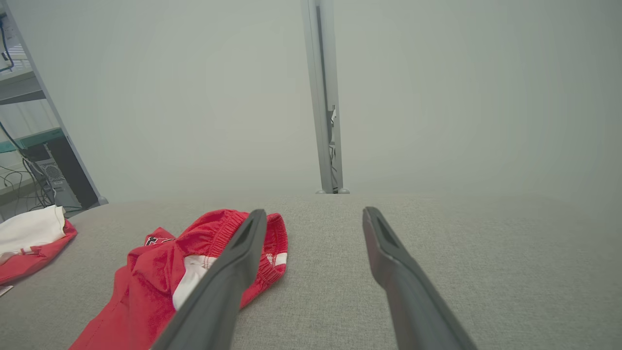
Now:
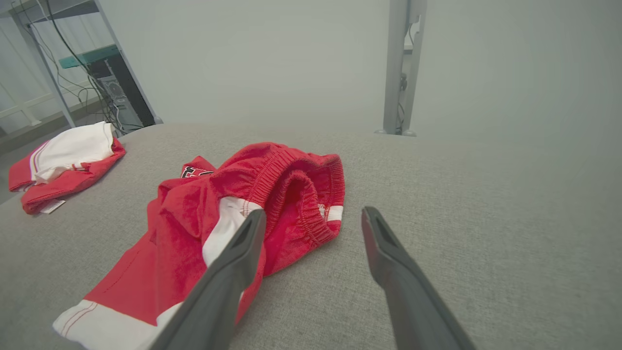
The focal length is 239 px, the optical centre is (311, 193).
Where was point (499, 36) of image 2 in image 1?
[392, 116]
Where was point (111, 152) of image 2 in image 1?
[62, 234]
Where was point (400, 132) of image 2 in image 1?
[337, 191]
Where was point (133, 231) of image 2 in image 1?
[95, 303]
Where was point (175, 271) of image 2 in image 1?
[148, 321]
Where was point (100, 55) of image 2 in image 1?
[40, 140]
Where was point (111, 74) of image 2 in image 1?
[49, 157]
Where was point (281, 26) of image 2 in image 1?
[227, 114]
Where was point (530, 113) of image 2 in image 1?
[428, 167]
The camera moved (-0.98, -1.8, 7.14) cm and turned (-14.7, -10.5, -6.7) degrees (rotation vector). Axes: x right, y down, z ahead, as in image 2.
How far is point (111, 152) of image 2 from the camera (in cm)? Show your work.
Same point in image 1: (62, 234)
Lens distortion: too large to triangulate
Depth ≈ 41.2 cm
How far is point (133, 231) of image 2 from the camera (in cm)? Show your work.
Same point in image 1: (95, 303)
Lens distortion: too large to triangulate
Depth ≈ 26.3 cm
